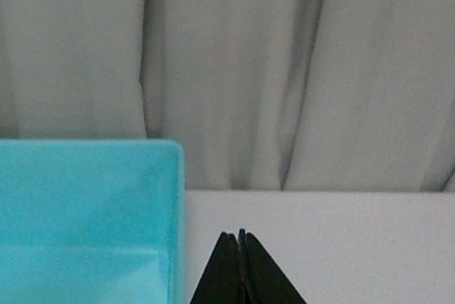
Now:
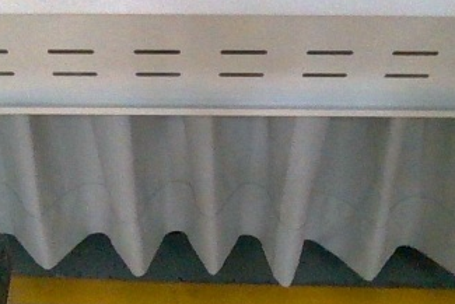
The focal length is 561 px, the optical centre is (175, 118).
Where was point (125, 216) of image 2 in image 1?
hidden
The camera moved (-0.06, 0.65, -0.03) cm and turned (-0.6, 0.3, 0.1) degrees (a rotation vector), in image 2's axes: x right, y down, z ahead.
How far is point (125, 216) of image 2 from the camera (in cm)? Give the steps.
Match in image 1: hidden, so can't triangulate
Depth ≈ 73.8 cm
